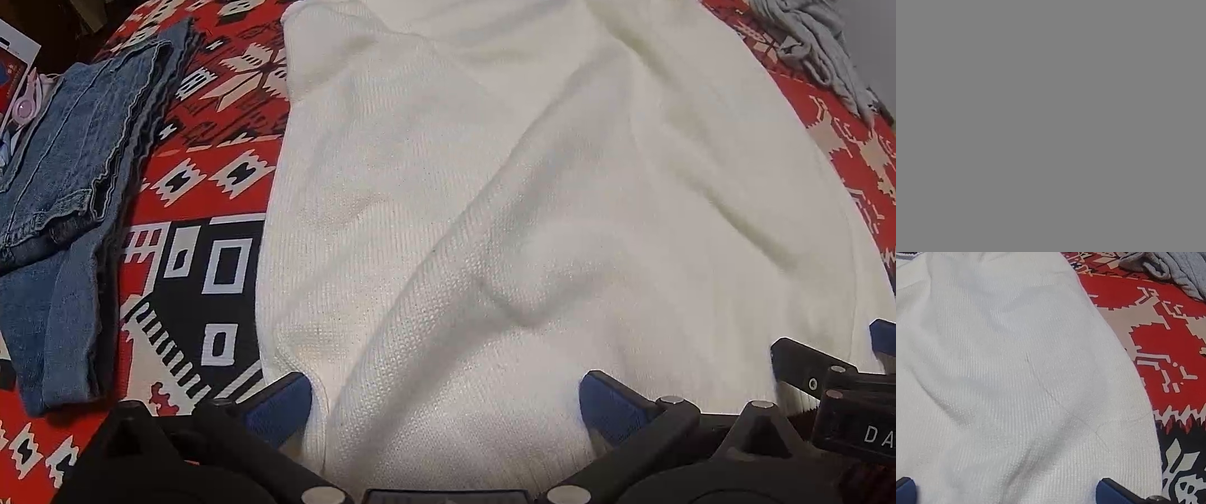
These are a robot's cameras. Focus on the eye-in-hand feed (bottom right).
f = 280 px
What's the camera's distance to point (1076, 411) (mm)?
179 millimetres

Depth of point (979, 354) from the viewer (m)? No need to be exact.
0.20 metres

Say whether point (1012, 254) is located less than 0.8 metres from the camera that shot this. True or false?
true

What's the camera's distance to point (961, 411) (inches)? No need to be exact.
7 inches

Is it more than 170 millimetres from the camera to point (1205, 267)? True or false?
true

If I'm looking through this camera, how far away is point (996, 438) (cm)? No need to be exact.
16 centimetres

